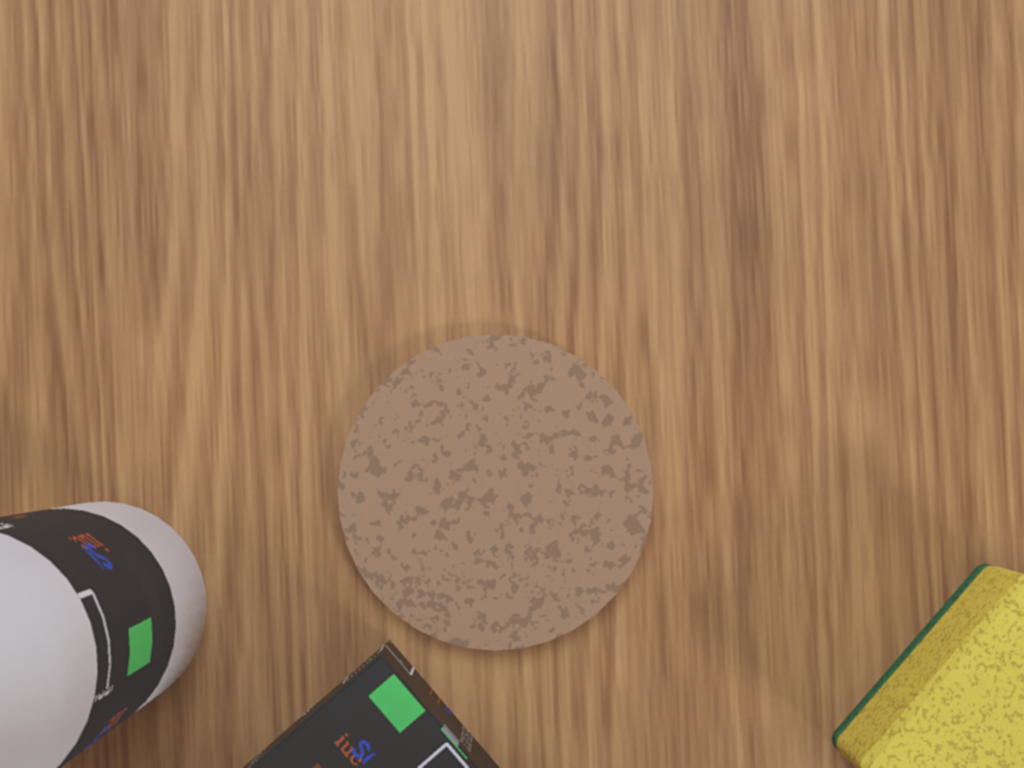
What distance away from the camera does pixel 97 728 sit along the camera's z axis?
338 mm

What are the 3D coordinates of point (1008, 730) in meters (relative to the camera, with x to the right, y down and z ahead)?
(0.129, 0.090, 0.396)

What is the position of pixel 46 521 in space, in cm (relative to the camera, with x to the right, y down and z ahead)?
(-11.0, 3.2, 35.8)

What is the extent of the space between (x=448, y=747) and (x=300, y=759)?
0.039 metres

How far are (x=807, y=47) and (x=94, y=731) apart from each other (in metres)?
0.270

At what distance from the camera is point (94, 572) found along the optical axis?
342mm

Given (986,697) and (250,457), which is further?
(250,457)

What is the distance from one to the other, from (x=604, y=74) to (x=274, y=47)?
0.315 ft

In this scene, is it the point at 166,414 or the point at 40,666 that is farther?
the point at 166,414

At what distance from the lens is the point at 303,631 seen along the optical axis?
436mm

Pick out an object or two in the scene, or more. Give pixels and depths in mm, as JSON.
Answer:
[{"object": "coaster", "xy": [495, 492], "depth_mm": 433}]

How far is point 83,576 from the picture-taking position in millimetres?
333

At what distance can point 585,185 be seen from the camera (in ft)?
1.444

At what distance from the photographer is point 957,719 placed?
15.61 inches

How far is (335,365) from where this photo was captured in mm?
439

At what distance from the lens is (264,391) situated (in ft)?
1.438

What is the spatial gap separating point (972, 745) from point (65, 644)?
0.763 ft

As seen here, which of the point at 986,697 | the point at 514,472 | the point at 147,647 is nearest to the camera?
the point at 147,647
